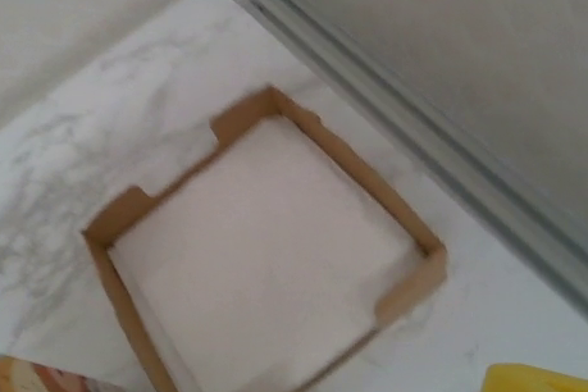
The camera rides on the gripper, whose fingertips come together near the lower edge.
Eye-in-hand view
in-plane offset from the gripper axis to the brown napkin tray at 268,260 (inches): right by 1.1 / down by 5.6
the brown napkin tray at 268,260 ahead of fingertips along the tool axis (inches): 10.7
